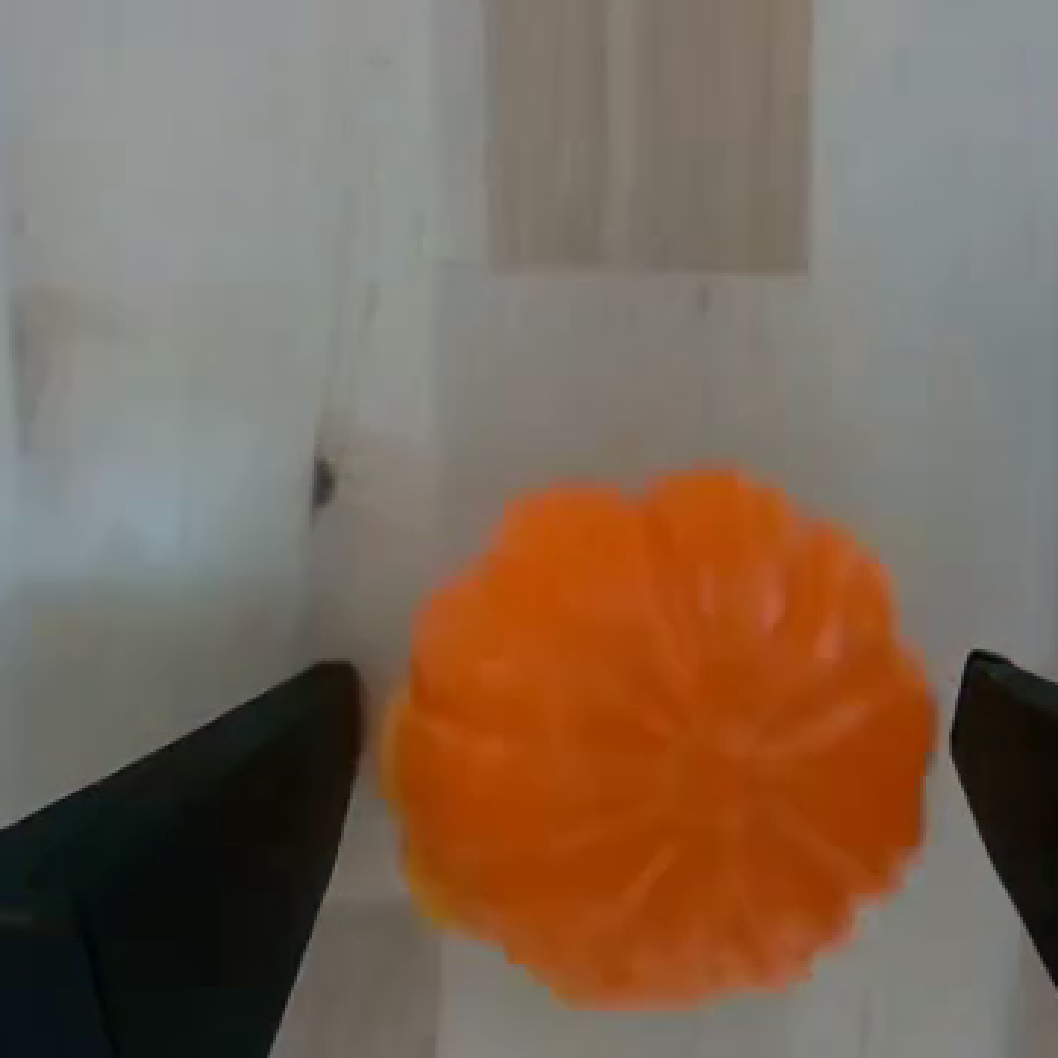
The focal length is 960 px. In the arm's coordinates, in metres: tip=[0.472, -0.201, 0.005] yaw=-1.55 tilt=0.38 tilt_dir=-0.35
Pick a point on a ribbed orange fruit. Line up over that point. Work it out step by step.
Ribbed orange fruit: at (656, 733)
Going straight down, the gripper lands at: (646, 705)
Error right in the picture ≈ -0.004 m
Error up in the picture ≈ 0.001 m
Picture right, in the arm's axes = (cos(yaw), sin(yaw)) = (cos(-1.55), sin(-1.55)) = (0.021, -1.000)
Picture up, in the arm's axes = (-sin(yaw), cos(yaw)) = (1.000, 0.021)
Move = error right * picture right + error up * picture up = -0.004 * (0.021, -1.000) + 0.001 * (1.000, 0.021) = (0.001, 0.004) m
Target = tip + move = (0.472, -0.201) + (0.001, 0.004) = (0.473, -0.197) m
Distance to move = sqrt(0.001^2 + 0.004^2) = 0.004 m
Lined up already (within 0.02 m)? 0.004 < 0.02, so yes
